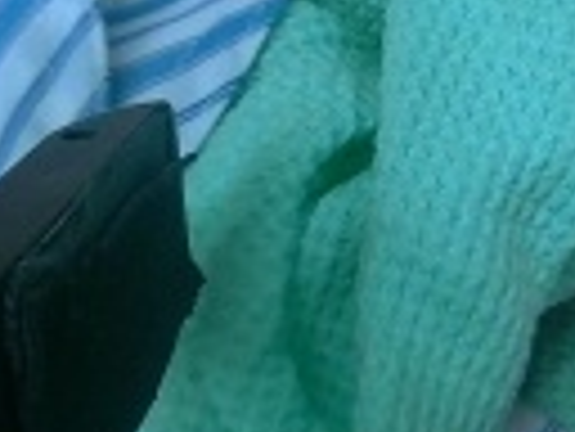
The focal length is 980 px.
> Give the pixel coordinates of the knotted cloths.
I don't see the knotted cloths anywhere in the frame.
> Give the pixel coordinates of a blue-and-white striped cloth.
<74, 20>
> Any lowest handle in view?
no
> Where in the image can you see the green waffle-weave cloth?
<527, 128>
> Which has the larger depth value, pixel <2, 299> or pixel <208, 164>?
pixel <208, 164>
